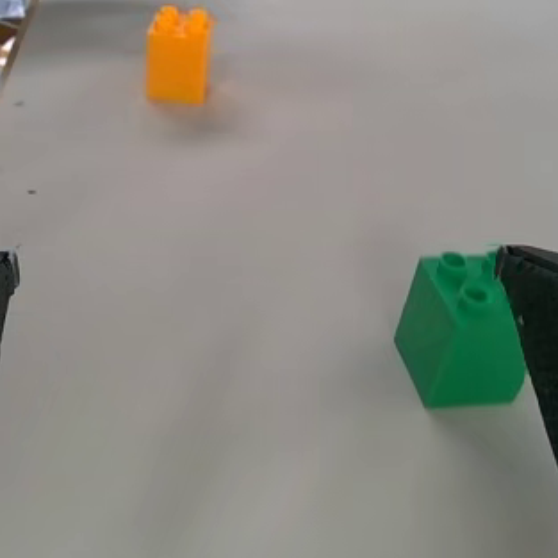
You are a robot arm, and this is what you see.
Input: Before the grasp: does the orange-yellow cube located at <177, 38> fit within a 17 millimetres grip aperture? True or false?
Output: False
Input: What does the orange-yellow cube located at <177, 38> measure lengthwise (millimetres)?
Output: Probably 45 millimetres.
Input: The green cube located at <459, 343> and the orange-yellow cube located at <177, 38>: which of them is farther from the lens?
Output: The orange-yellow cube, by depth.
